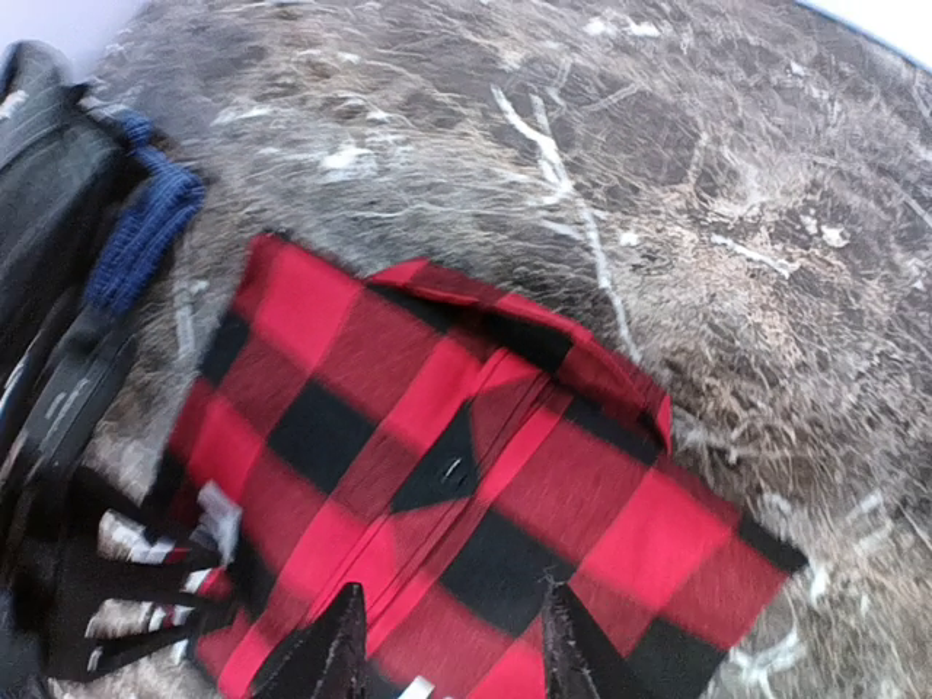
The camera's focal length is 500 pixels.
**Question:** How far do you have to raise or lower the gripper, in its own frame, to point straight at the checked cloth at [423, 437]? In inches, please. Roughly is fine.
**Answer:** Down by 1 in

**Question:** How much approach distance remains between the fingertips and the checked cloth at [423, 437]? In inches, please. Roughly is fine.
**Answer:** About 4 in

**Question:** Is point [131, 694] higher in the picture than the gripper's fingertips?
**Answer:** No

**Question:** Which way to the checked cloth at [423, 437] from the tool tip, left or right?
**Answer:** Left

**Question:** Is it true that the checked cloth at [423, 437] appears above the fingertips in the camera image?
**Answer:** Yes

